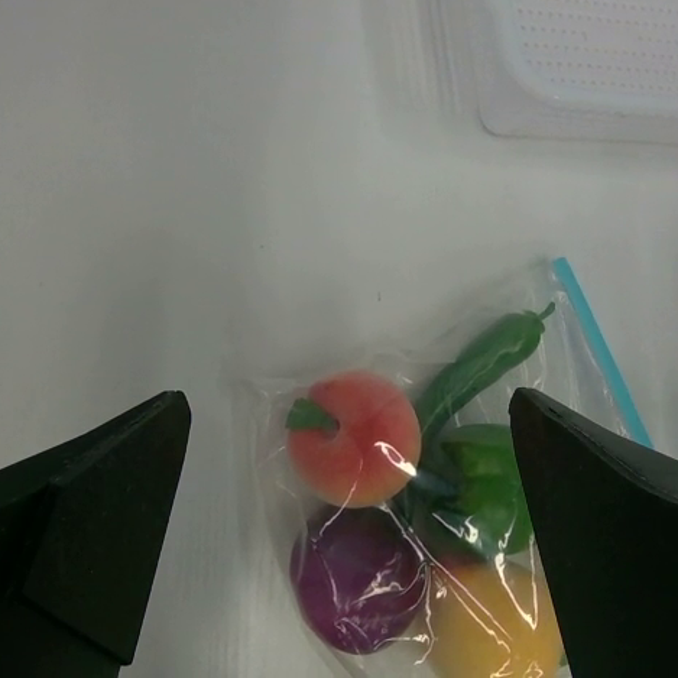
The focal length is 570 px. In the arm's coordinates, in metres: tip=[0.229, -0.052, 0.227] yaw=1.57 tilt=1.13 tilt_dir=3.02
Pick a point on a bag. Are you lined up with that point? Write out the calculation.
Bag: pixel (392, 500)
Spot straight below the gripper: (271, 444)
Offset right in the image ~ 0.063 m
Offset up in the image ~ -0.032 m
Image right, in the arm's axes = (cos(yaw), sin(yaw)) = (cos(1.57), sin(1.57)) = (0.001, 1.000)
Image up, in the arm's axes = (-sin(yaw), cos(yaw)) = (-1.000, 0.001)
Move = offset right * image right + offset up * image up = 0.063 * (0.001, 1.000) + (-0.032) * (-1.000, 0.001) = (0.032, 0.063) m
New position = tip + move = (0.229, -0.052) + (0.032, 0.063) = (0.261, 0.011) m
Length of the move = sqrt(0.032**2 + 0.063**2) = 0.071 m
Lined up (within 0.02 m)? 0.071 >= 0.02, so no
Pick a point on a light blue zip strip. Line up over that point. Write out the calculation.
Light blue zip strip: pixel (565, 276)
Spot straight below the gripper: (271, 444)
Offset right in the image ~ 0.214 m
Offset up in the image ~ 0.123 m
Image right, in the arm's axes = (cos(yaw), sin(yaw)) = (cos(1.57), sin(1.57)) = (0.001, 1.000)
Image up, in the arm's axes = (-sin(yaw), cos(yaw)) = (-1.000, 0.001)
Move = offset right * image right + offset up * image up = 0.214 * (0.001, 1.000) + 0.123 * (-1.000, 0.001) = (-0.123, 0.214) m
New position = tip + move = (0.229, -0.052) + (-0.123, 0.214) = (0.106, 0.162) m
Length of the move = sqrt((-0.123)**2 + 0.214**2) = 0.247 m
Already lined up (within 0.02 m)? 0.247 >= 0.02, so no
